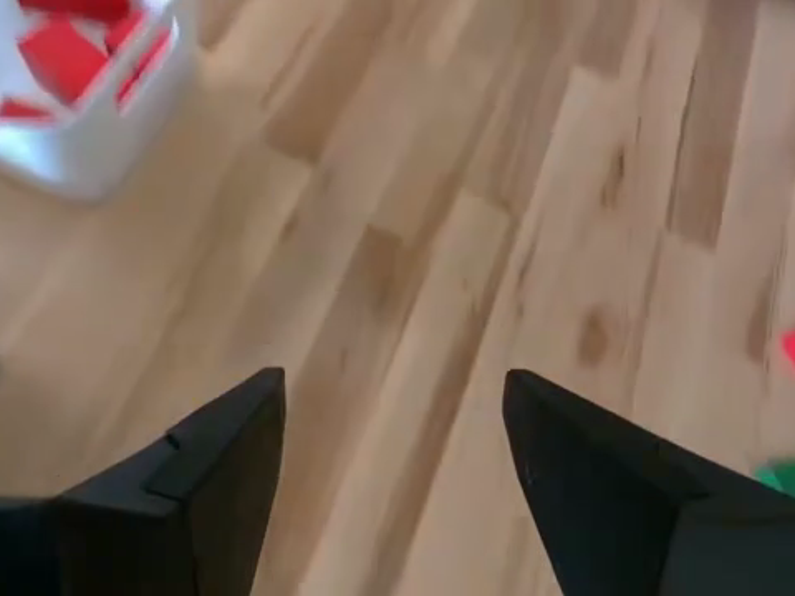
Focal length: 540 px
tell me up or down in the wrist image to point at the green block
Down

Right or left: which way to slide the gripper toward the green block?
Right

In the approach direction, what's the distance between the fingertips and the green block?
~6.1 in

